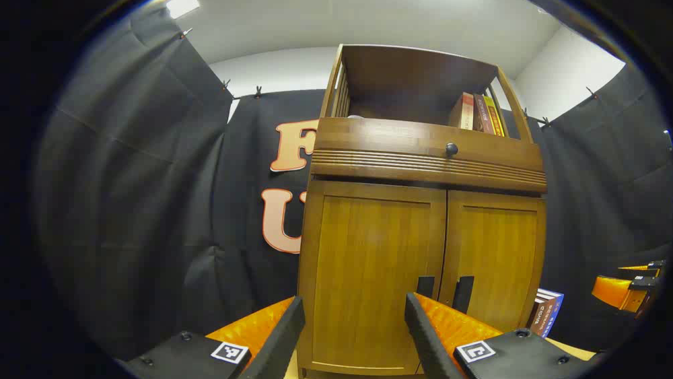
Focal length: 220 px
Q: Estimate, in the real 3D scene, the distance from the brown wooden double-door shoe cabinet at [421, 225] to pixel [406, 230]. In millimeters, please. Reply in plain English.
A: About 33mm apart.
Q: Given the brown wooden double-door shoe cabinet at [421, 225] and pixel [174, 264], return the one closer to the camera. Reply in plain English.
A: The brown wooden double-door shoe cabinet at [421, 225] is nearer.
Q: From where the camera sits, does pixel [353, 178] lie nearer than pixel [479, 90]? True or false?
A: true
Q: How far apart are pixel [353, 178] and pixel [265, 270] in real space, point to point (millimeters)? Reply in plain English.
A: roughly 799mm
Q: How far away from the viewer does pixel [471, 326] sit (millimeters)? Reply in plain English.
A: Approximately 77mm.
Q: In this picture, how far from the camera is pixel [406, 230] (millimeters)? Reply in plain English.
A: It's 388mm away.
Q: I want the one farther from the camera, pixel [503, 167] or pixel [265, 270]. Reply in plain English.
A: It's pixel [265, 270].
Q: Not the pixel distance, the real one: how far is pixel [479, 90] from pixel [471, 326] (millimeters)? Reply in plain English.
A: Straight line: 974mm.
